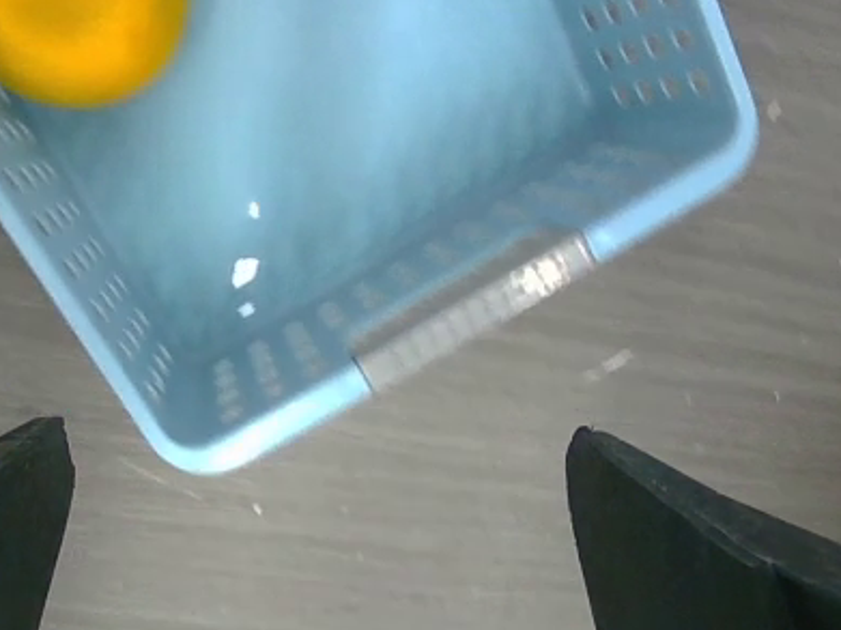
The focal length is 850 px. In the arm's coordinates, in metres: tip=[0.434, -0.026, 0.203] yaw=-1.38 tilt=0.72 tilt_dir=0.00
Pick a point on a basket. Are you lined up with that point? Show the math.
Basket: pixel (437, 97)
Where the gripper would land if lowered straight down: (245, 304)
Error right in the picture ≈ 0.073 m
Error up in the picture ≈ 0.079 m
Picture right, in the arm's axes = (cos(yaw), sin(yaw)) = (cos(-1.38), sin(-1.38)) = (0.190, -0.982)
Picture up, in the arm's axes = (-sin(yaw), cos(yaw)) = (0.982, 0.190)
Move = error right × picture right + error up × picture up = 0.073 × (0.190, -0.982) + 0.079 × (0.982, 0.190) = (0.091, -0.057) m
Goal = tip + move = (0.434, -0.026) + (0.091, -0.057) = (0.525, -0.083) m
Distance to move = √(0.091² + (-0.057)²) = 0.107 m
Lined up (within 0.02 m)? 0.107 ≥ 0.02, so no
